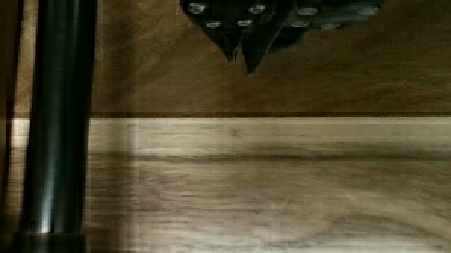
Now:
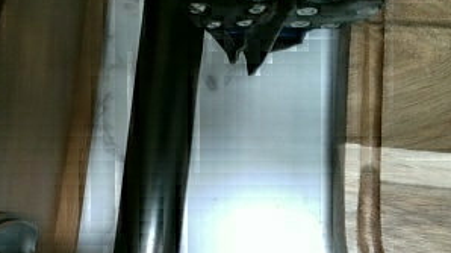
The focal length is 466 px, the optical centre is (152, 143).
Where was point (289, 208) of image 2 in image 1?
out of view
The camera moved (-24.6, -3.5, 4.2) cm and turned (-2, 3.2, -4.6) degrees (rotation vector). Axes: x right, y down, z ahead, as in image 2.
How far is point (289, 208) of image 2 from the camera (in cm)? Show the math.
Same point in image 1: out of view, so can't triangulate
Depth ≈ 20.6 cm
